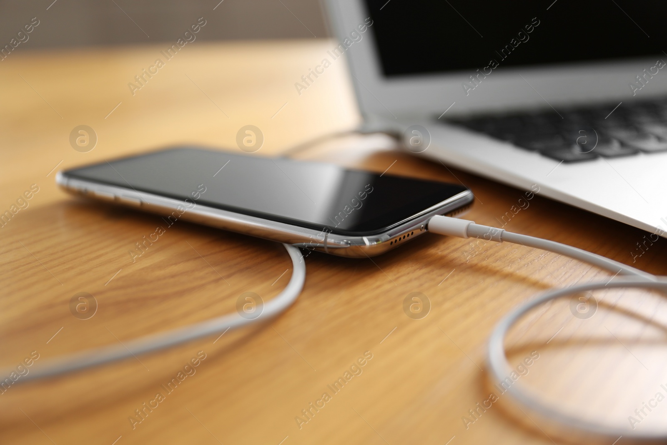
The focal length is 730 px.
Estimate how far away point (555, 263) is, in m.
0.203
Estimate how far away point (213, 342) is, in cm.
17.6
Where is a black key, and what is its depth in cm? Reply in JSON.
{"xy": [570, 154], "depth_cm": 24.4}
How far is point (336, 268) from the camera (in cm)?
20.7
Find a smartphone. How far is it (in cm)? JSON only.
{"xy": [273, 197], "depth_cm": 22.8}
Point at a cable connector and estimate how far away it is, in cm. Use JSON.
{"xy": [463, 229], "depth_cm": 21.3}
